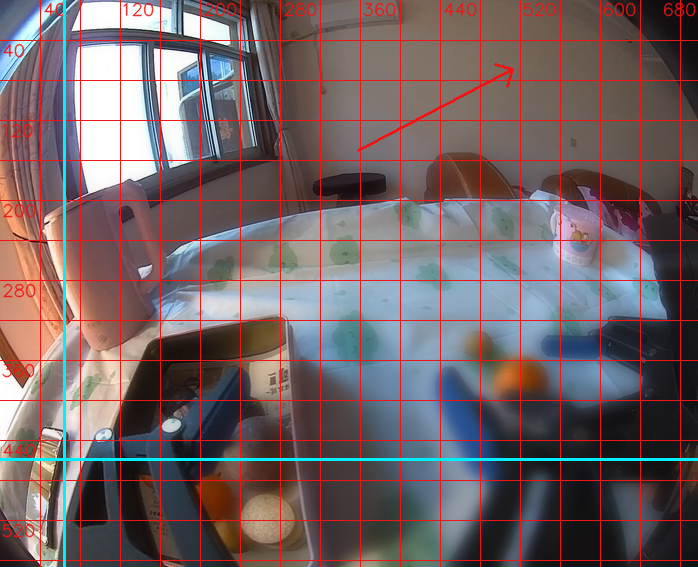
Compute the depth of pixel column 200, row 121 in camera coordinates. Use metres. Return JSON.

{"result_m": 1.285}

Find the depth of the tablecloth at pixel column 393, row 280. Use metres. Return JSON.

{"result_m": 0.336}

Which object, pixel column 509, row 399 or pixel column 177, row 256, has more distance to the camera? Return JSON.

{"result": "pixel column 177, row 256"}

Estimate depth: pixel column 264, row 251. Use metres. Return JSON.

{"result_m": 0.382}

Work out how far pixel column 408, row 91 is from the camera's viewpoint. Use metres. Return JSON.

{"result_m": 1.761}

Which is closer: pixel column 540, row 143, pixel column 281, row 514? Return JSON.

{"result": "pixel column 281, row 514"}

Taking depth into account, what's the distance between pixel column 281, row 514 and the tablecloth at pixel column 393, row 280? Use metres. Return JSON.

{"result_m": 0.287}

